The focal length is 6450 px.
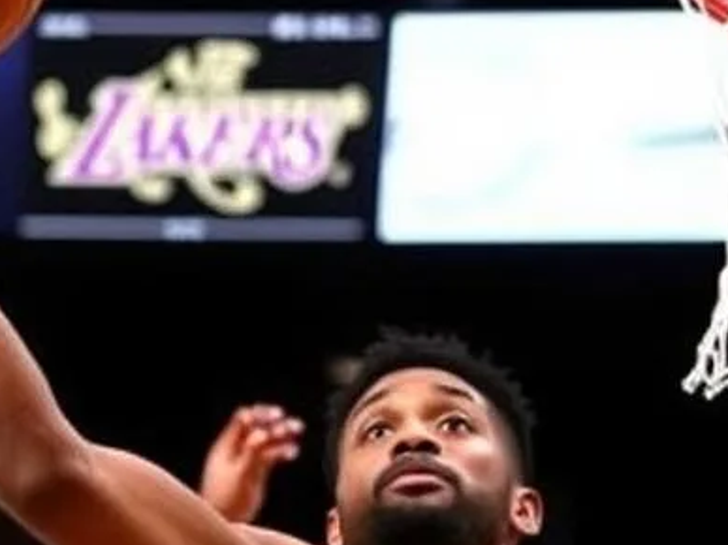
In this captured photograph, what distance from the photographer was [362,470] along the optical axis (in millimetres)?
6272

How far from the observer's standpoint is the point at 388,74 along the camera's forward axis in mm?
15544

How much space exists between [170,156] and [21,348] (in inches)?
400

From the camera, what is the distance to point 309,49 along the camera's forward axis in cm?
1565

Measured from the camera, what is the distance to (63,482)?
5.52 meters

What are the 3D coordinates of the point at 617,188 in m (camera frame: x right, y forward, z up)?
(0.60, 15.29, 0.20)

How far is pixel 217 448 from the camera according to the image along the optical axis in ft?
26.9

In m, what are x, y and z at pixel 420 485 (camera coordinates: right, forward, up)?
(0.05, 6.19, -0.21)

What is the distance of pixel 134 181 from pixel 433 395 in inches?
372

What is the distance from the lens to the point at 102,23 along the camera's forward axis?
15.9 m

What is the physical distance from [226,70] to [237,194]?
307 mm

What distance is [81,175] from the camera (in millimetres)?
15832

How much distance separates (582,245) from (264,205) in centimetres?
83

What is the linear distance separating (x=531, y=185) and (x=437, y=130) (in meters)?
0.27

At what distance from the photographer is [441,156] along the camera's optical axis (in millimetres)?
15461

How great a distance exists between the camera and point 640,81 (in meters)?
15.3

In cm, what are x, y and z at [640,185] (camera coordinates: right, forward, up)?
(65, 1526, 21)

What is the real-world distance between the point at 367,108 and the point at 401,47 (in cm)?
17
